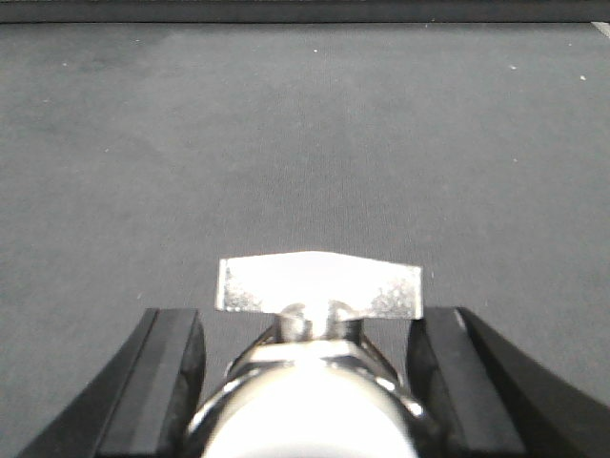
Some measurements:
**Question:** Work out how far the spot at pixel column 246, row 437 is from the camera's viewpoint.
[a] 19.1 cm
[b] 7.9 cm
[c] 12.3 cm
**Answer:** b

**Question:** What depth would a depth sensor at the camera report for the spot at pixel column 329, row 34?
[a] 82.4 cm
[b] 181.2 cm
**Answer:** a

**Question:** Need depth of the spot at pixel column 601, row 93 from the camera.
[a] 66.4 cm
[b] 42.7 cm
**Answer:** a

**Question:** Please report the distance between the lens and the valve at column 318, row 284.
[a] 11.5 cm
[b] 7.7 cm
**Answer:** a

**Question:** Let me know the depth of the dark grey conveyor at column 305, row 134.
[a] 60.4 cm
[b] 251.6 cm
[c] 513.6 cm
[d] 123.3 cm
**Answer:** a

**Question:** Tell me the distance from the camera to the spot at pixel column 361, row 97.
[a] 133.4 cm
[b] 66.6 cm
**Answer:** b

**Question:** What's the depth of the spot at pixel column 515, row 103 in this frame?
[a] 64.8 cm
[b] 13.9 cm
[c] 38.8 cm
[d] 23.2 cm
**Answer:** a

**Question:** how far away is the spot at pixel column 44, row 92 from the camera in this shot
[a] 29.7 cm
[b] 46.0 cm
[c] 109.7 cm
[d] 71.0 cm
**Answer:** d

